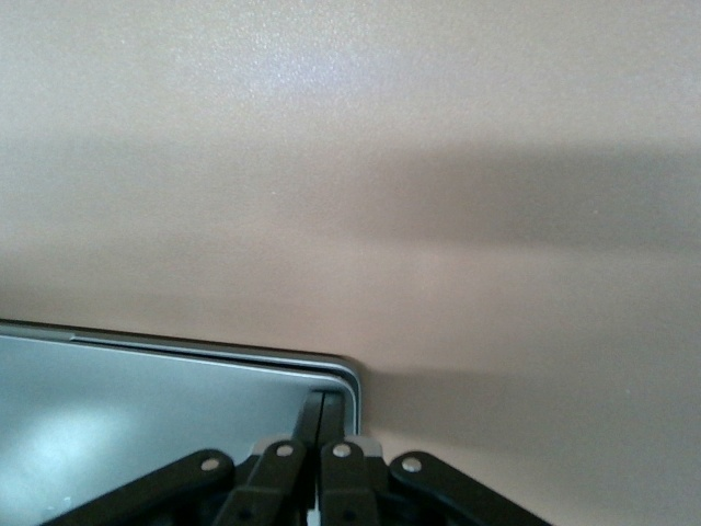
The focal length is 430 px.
camera depth of point [173, 61]: 150 millimetres
camera depth of point [539, 349]: 157 millimetres
camera depth of point [510, 293]: 153 millimetres
camera depth of point [52, 127]: 163 millimetres
camera depth of point [602, 227]: 142 millimetres
camera depth of point [193, 289]: 174 millimetres
depth reading for point [646, 461]: 164 millimetres
Distance (point [510, 293], point [539, 349]): 25 millimetres
